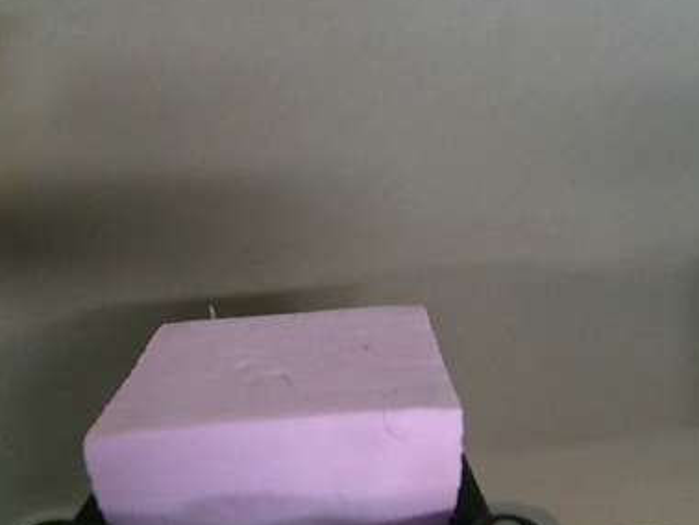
Of the spot at pixel (433,63) and the spot at pixel (433,361), which is a longer way from the camera?
=> The spot at pixel (433,63).
Of the spot at pixel (433,524) and the spot at pixel (651,106), which is a longer way from the camera?
=> The spot at pixel (651,106).
Of the spot at pixel (213,440) and the spot at pixel (95,278), which is a longer way from the camera?
=> The spot at pixel (95,278).
How far away does the spot at pixel (128,185) sit from the point where this was shot?
=> Approx. 23.4 cm.
Kindly provide the distance between the spot at pixel (128,185) and the spot at pixel (95,278).
=> Approx. 3.5 cm.
Next, the distance between the spot at pixel (433,63) and the spot at pixel (213,440).
=> Approx. 14.6 cm.
I'd like to know the distance between the spot at pixel (651,106) and the spot at pixel (433,361).
=> Approx. 13.7 cm.
